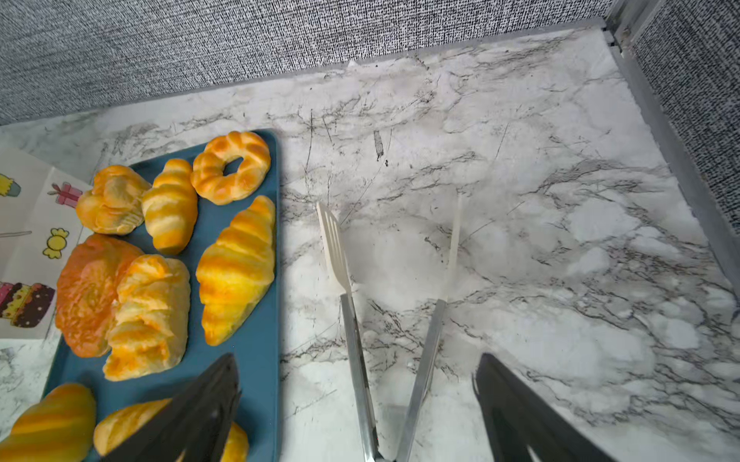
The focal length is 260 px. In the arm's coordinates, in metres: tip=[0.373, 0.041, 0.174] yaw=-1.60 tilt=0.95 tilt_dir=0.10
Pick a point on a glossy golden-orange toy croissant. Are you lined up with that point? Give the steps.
Glossy golden-orange toy croissant: at (235, 273)
Spot straight below the gripper: (389, 364)
Offset right in the picture ≈ -0.135 m
Offset up in the picture ≈ 0.073 m
Picture right, in the arm's axes = (cos(yaw), sin(yaw)) = (cos(-1.60), sin(-1.60)) = (-0.029, -1.000)
Picture up, in the arm's axes = (-sin(yaw), cos(yaw)) = (1.000, -0.029)
Move = offset right × picture right + offset up × picture up = -0.135 × (-0.029, -1.000) + 0.073 × (1.000, -0.029) = (0.077, 0.133) m
Target = tip + move = (0.373, 0.041) + (0.077, 0.133) = (0.450, 0.174) m
Length of the move = √(0.077² + 0.133²) = 0.154 m
Lined up (within 0.02 m)? 0.154 ≥ 0.02, so no
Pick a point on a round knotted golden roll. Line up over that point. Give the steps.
Round knotted golden roll: at (219, 188)
Spot straight below the gripper: (389, 364)
Offset right in the picture ≈ -0.190 m
Offset up in the picture ≈ 0.181 m
Picture right, in the arm's axes = (cos(yaw), sin(yaw)) = (cos(-1.60), sin(-1.60)) = (-0.029, -1.000)
Picture up, in the arm's axes = (-sin(yaw), cos(yaw)) = (1.000, -0.029)
Move = offset right × picture right + offset up × picture up = -0.190 × (-0.029, -1.000) + 0.181 × (1.000, -0.029) = (0.187, 0.185) m
Target = tip + move = (0.373, 0.041) + (0.187, 0.185) = (0.560, 0.226) m
Length of the move = √(0.187² + 0.185²) = 0.263 m
Already lined up (within 0.02 m)? 0.263 ≥ 0.02, so no
